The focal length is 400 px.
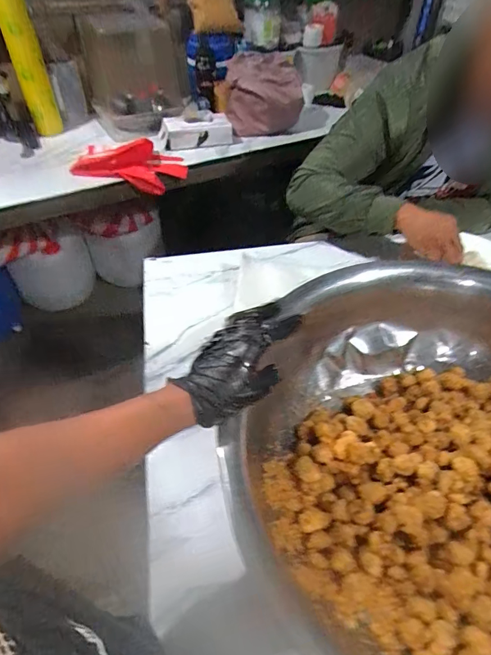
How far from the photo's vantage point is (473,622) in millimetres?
411

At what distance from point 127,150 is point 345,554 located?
3.992 feet

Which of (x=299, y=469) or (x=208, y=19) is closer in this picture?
(x=299, y=469)

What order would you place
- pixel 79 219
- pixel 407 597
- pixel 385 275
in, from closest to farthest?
pixel 407 597 → pixel 385 275 → pixel 79 219

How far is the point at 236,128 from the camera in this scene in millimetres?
1484

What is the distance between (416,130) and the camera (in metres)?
0.821

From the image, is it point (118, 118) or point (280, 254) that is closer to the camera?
point (280, 254)

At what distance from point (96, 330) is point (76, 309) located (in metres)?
0.140

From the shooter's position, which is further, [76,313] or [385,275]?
[76,313]

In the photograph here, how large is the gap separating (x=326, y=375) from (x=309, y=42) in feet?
5.616

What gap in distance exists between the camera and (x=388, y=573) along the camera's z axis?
461mm

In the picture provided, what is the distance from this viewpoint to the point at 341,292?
60.4 cm

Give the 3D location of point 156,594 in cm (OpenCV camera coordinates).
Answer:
(-10.2, 30.7, 46.4)

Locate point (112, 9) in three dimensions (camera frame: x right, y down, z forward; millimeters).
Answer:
(-483, -1152, 1461)

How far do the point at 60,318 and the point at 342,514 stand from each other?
1.816 meters

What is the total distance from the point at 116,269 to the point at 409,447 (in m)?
1.600

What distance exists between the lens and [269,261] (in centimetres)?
89.3

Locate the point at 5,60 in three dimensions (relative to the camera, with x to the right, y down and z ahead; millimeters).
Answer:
(-749, -833, 1259)

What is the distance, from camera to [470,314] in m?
0.618

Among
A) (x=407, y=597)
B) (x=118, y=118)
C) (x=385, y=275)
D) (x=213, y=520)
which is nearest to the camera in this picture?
(x=407, y=597)

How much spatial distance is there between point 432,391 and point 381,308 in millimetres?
147

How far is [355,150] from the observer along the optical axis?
87.0 cm

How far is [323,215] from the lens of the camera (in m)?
0.884
